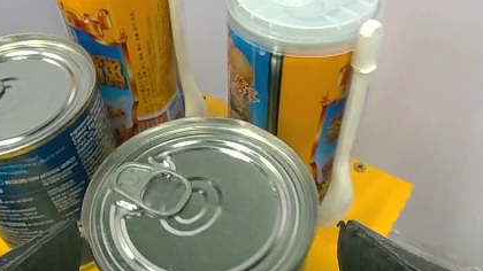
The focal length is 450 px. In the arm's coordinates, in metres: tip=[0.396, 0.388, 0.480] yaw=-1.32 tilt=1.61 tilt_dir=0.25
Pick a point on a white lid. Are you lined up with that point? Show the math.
White lid: pixel (303, 1)
Going straight down, the gripper lands at: (208, 246)
Gap right in the picture: about 0.040 m
Gap up in the picture: about 0.089 m
Picture right, in the arm's axes = (cos(yaw), sin(yaw)) = (cos(-1.32), sin(-1.32)) = (0.248, -0.969)
Picture up, in the arm's axes = (-sin(yaw), cos(yaw)) = (0.969, 0.248)
Move = gap right * picture right + gap up * picture up = 0.040 * (0.248, -0.969) + 0.089 * (0.969, 0.248) = (0.096, -0.017) m
New position = tip + move = (0.396, 0.388) + (0.096, -0.017) = (0.492, 0.371) m
Length of the move = sqrt(0.096^2 + (-0.017)^2) = 0.097 m
Lined up (within 0.02 m)? 0.097 >= 0.02, so no
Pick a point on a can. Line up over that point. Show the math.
Can: pixel (9, 114)
Going straight down, the gripper lands at: (208, 246)
Gap right in the picture: about -0.091 m
Gap up in the picture: about 0.073 m
Picture right, in the arm's axes = (cos(yaw), sin(yaw)) = (cos(-1.32), sin(-1.32)) = (0.248, -0.969)
Picture up, in the arm's axes = (-sin(yaw), cos(yaw)) = (0.969, 0.248)
Move = gap right * picture right + gap up * picture up = -0.091 * (0.248, -0.969) + 0.073 * (0.969, 0.248) = (0.048, 0.106) m
New position = tip + move = (0.396, 0.388) + (0.048, 0.106) = (0.444, 0.494) m
Length of the move = sqrt(0.048^2 + 0.106^2) = 0.116 m
Lined up before moving (within 0.02 m)? 0.116 >= 0.02, so no
